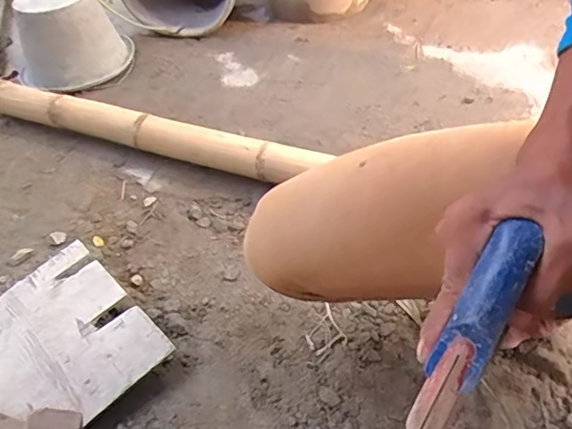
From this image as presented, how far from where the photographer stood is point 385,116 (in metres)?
0.99

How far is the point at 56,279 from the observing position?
742 mm

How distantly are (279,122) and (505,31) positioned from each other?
1.866ft

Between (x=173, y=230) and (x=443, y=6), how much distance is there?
0.88 meters

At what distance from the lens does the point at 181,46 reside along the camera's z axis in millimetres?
1252

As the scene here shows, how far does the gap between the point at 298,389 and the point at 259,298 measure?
0.15 metres

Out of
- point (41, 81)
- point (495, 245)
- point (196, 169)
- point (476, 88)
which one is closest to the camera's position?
point (495, 245)

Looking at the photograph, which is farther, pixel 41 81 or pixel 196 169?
pixel 41 81

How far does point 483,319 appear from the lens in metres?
0.30

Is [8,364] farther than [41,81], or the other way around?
[41,81]

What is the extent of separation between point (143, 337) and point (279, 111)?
540mm

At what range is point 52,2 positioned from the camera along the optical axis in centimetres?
110.7

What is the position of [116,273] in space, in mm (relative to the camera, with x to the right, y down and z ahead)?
(-259, 91, 801)

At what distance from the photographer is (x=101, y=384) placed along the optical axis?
0.63 meters

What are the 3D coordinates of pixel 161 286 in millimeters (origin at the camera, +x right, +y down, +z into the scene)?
(-185, 108, 778)

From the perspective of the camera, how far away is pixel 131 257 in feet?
2.68

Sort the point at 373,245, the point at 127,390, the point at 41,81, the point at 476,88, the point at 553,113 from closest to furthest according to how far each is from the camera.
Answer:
the point at 553,113
the point at 373,245
the point at 127,390
the point at 476,88
the point at 41,81

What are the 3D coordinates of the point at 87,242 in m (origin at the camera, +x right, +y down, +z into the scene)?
(-0.317, 0.044, 0.837)

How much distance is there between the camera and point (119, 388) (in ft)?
2.06

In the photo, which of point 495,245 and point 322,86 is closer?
point 495,245

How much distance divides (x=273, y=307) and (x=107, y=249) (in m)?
0.30

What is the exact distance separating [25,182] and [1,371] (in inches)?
15.91

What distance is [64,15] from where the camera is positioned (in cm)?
107.9
